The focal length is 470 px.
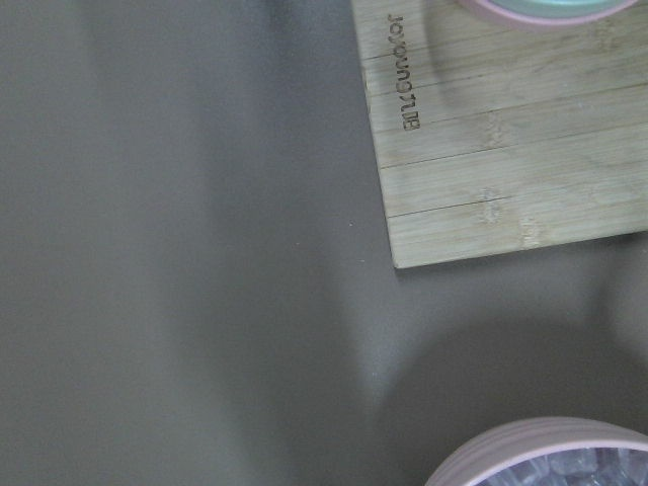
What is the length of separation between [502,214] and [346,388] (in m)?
0.156

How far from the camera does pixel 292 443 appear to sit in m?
0.330

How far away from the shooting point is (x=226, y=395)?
33.2 centimetres

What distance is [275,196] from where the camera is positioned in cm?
31.8

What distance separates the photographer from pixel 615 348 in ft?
1.001

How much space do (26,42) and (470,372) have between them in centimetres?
38.2

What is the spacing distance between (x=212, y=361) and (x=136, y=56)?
0.715ft

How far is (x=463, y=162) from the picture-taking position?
0.289 metres

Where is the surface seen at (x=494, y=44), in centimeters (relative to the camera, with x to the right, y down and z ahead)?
(10.2, -11.9, 28.2)

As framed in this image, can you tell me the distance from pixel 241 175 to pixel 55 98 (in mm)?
143

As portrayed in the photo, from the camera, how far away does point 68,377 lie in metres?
0.342

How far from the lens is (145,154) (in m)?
0.324

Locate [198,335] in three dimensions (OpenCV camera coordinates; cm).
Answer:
(-8.9, 6.7, 33.1)

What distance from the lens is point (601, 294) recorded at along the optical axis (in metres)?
0.303

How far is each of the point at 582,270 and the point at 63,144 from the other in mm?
363

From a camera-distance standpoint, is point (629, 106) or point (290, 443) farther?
point (290, 443)

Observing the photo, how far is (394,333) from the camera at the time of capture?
1.042ft

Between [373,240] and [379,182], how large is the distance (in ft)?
0.127

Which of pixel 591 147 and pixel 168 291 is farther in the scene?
pixel 168 291

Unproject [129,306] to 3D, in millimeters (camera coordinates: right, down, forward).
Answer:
(-140, 46, 334)

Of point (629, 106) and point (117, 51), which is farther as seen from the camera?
point (117, 51)
